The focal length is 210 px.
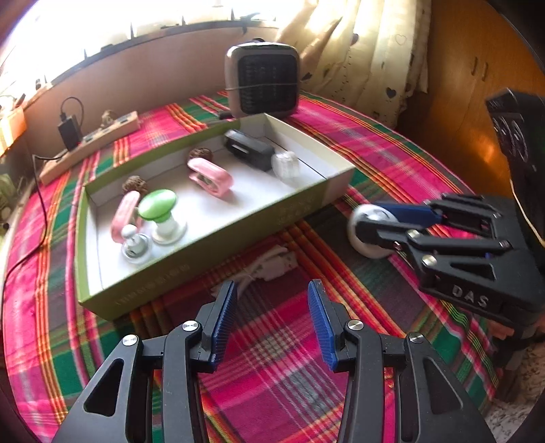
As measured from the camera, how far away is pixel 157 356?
6.2 centimetres

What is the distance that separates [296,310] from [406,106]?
1.031 meters

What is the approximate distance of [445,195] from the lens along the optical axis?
0.430ft

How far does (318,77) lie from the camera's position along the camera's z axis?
0.523 meters

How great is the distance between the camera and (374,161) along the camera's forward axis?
0.252 metres

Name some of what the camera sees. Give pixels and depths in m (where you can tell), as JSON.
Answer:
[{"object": "white disc", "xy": [366, 245], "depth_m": 0.149}, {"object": "green-topped knob", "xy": [158, 204], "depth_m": 0.139}, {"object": "coiled white USB cable", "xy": [269, 266]}, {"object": "shallow green box", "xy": [204, 252], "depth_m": 0.127}]

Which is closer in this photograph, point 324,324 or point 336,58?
point 324,324

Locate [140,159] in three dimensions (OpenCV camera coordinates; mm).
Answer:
(-141, -78, 184)

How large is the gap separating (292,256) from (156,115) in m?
0.438

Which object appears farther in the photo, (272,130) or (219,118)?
(219,118)

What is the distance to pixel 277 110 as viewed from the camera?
29.5 centimetres

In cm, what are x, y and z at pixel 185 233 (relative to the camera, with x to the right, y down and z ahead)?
(-7.1, 0.2, 16.2)

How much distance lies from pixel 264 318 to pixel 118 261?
0.422ft

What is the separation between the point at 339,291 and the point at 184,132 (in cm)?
31.3

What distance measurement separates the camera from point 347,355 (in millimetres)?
65

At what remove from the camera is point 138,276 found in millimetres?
104

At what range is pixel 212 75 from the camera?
0.449 meters

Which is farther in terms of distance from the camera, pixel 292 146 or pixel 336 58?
pixel 336 58
